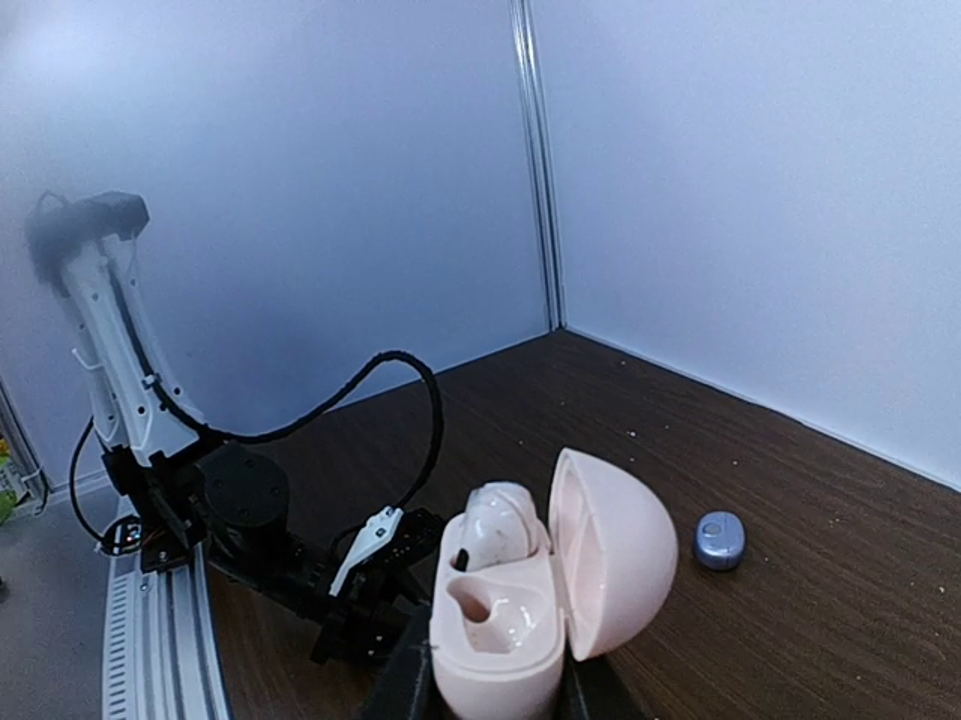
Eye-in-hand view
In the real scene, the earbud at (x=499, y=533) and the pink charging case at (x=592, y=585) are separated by two centimetres, point to point.
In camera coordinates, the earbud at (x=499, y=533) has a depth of nine centimetres.
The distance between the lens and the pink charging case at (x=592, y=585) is seven centimetres.
